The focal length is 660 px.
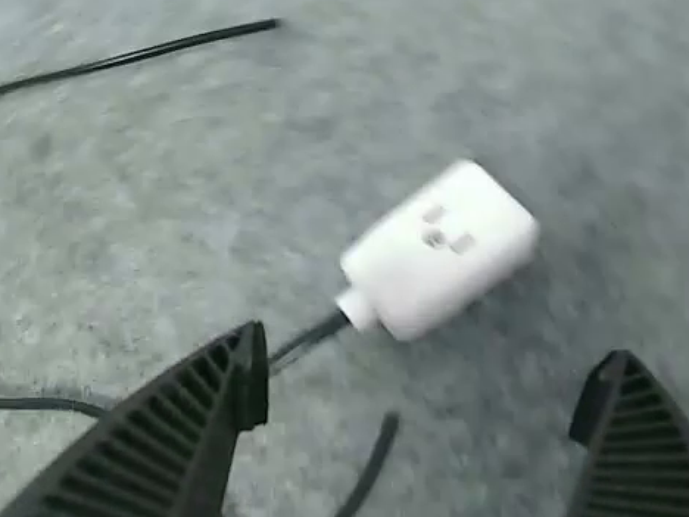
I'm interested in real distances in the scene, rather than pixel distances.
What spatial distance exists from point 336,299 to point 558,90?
0.321ft

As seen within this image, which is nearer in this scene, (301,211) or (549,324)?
(549,324)

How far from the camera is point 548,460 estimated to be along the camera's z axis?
0.177 meters

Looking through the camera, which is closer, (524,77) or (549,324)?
(549,324)

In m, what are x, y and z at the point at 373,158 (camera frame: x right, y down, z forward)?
(0.010, -0.034, 0.222)

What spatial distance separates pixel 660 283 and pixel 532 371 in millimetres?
43

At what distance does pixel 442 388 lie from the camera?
190 mm

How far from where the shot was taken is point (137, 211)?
0.236 metres

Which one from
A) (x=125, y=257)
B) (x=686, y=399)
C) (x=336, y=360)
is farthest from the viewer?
(x=125, y=257)

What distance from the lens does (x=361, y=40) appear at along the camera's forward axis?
24.1 cm

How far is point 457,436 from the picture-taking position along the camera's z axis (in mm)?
184

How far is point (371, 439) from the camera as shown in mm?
189

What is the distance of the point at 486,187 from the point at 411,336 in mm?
47

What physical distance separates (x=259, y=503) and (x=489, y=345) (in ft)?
0.259

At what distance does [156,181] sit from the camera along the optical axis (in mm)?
239

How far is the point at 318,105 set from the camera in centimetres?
23.5

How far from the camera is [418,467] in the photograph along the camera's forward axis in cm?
18.4

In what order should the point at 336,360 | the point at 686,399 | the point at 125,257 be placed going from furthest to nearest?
1. the point at 125,257
2. the point at 336,360
3. the point at 686,399

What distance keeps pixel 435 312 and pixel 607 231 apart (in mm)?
56

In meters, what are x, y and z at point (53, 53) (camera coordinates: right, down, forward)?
(-0.124, -0.088, 0.277)

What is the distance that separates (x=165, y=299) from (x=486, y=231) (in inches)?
4.23

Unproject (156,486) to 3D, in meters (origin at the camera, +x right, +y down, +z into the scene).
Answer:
(-0.025, 0.031, 0.089)

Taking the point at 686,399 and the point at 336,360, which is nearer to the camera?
the point at 686,399
